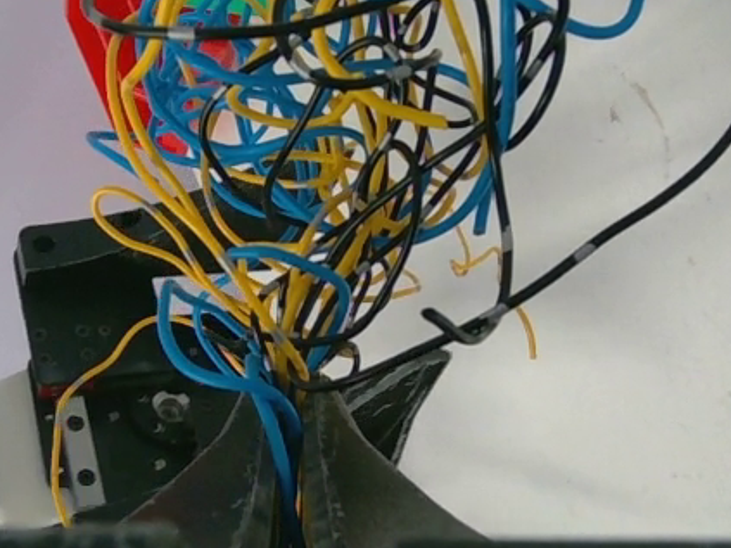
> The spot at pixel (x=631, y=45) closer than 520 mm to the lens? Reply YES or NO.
YES.
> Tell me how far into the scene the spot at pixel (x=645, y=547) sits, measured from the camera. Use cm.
Approx. 3.3 cm.
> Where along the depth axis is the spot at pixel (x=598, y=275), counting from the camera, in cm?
Approx. 32.7 cm.
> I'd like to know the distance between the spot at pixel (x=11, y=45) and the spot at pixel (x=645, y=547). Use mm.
Approx. 925 mm.
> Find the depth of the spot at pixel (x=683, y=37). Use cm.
Approx. 25.1 cm.
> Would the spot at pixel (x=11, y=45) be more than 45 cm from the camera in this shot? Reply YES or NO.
YES.
